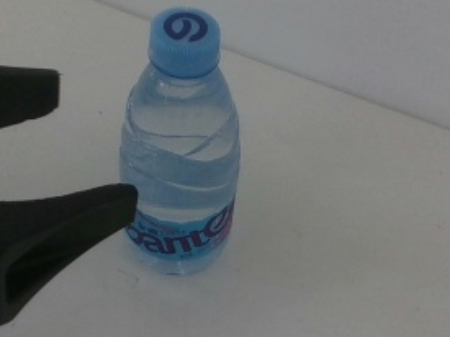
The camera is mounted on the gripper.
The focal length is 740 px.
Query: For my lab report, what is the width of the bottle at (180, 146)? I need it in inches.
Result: 2.3 in
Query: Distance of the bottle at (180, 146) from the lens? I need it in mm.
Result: 362 mm
